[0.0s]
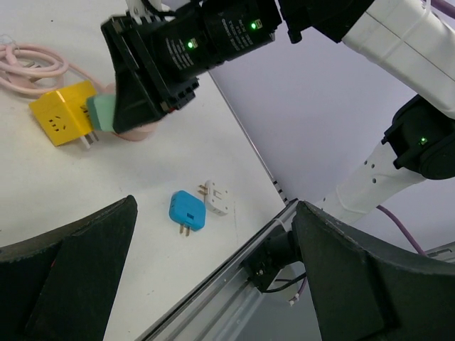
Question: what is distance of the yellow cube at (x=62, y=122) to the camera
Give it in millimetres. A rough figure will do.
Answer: About 333 millimetres.

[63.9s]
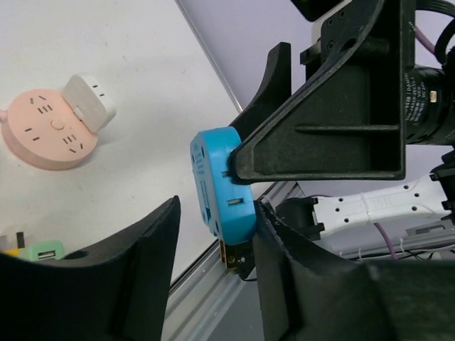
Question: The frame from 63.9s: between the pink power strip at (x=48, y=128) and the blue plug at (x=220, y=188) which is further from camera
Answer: The pink power strip.

